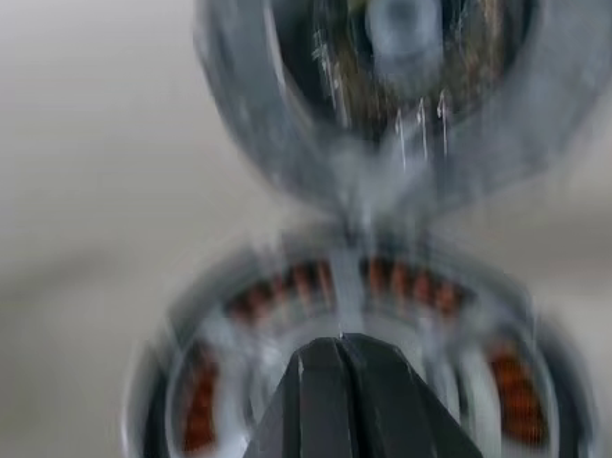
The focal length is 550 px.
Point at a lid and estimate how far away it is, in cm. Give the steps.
Position in the image: (385, 88)
Edge pixels: (213, 92), (605, 92)
Size in the image = 605 - 213 = 392 px
True size: about 8.5 cm
Distance from the camera = focal length * true size / size in the image = 550 * 8.5 / 392 = 11.9 cm
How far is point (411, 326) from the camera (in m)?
0.111
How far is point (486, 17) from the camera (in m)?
0.114
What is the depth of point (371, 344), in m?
0.095
